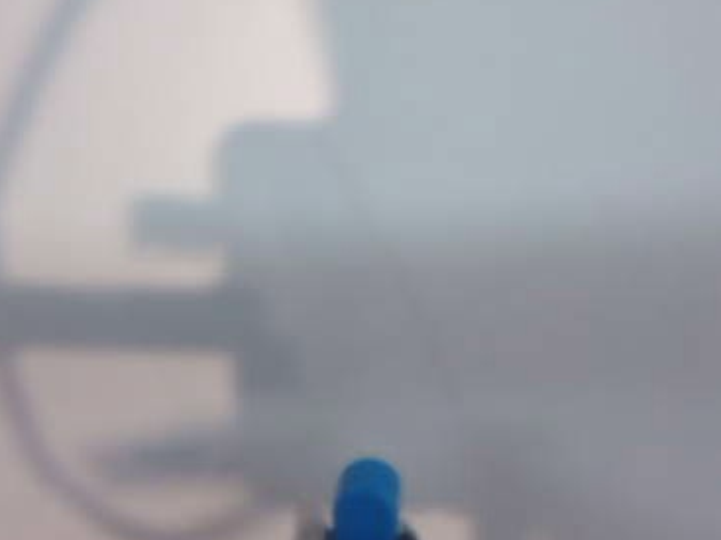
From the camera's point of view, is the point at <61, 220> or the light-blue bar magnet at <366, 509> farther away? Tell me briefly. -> The point at <61, 220> lies farther out.
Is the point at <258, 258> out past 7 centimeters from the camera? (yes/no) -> yes
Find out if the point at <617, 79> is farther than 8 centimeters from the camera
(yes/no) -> yes
